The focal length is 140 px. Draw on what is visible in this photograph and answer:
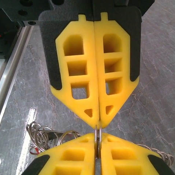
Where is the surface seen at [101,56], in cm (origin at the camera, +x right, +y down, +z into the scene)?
(0.8, -1.7, 7.8)

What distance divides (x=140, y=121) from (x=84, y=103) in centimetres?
20.0

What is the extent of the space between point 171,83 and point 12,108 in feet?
1.056

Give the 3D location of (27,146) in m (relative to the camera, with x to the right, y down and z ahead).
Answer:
(-0.093, 0.091, 0.228)

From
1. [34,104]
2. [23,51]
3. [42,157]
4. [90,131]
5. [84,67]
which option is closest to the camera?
[42,157]

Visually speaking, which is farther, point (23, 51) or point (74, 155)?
point (23, 51)

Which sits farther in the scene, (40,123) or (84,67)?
(40,123)

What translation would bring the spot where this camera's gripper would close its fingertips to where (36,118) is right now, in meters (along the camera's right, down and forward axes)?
(-0.095, 0.020, 0.159)

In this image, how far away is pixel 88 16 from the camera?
0.074 metres

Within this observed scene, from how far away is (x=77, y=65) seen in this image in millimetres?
82

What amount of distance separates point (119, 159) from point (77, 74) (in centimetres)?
5.5

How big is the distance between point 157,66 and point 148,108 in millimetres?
119

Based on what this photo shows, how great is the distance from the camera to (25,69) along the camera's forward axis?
1.036 ft

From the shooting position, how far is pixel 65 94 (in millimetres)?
80

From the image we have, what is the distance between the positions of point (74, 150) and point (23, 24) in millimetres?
93

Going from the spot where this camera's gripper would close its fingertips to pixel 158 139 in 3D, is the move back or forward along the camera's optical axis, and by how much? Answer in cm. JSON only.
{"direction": "forward", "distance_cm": 13.8}

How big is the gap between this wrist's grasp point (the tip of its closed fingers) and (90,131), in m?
0.152

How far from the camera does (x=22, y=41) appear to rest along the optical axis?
366 mm

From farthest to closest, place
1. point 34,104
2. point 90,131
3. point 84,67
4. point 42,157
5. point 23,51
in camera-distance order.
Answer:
point 23,51 → point 34,104 → point 90,131 → point 84,67 → point 42,157

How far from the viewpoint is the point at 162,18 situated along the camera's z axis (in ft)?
1.473

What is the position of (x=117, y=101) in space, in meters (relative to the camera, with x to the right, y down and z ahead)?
(0.018, 0.009, 0.086)

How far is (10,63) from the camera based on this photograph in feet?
1.068

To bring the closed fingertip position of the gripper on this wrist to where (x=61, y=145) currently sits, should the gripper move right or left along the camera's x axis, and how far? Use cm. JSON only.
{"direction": "left", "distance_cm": 2.1}

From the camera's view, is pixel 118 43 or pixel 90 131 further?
pixel 90 131

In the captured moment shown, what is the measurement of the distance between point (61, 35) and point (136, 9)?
43mm

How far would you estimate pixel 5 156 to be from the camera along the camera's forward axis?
22.0 centimetres

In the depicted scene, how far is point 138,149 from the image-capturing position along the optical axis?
6.8cm
